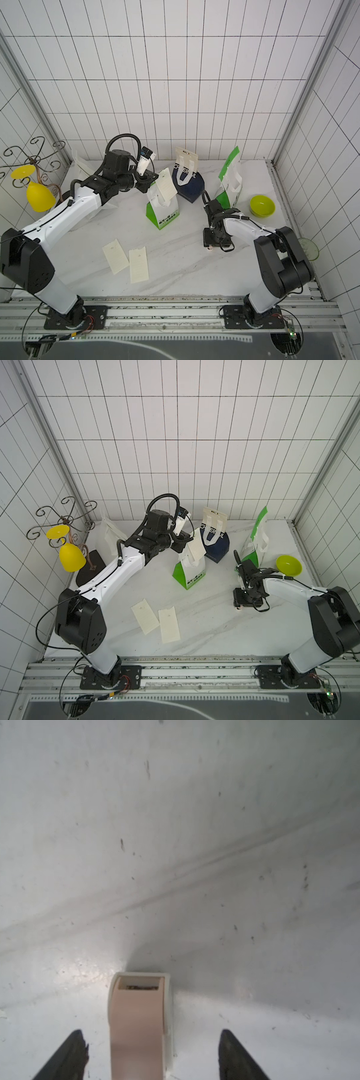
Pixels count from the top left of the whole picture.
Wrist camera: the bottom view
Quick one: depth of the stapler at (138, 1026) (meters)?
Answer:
0.094
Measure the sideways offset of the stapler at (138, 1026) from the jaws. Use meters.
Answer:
0.006 to the left
